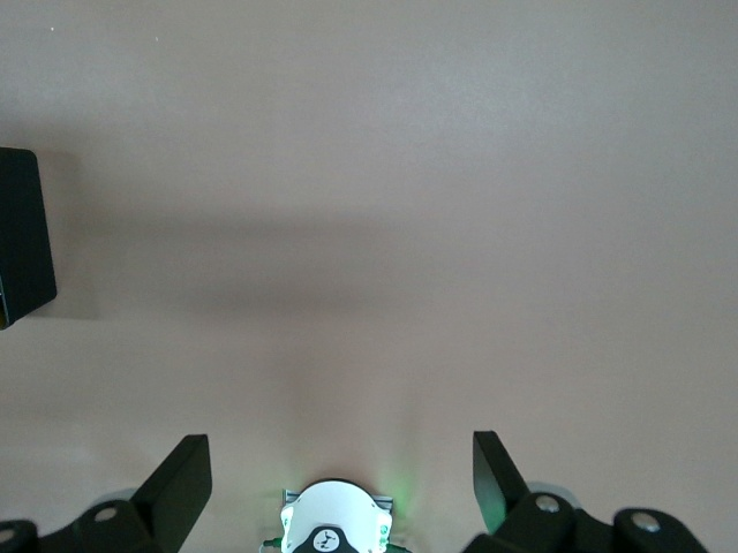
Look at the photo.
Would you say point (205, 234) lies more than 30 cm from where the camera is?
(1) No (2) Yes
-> 2
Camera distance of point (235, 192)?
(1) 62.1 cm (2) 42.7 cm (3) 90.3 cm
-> 1
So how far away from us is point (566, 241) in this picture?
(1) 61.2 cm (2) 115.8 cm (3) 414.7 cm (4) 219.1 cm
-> 1
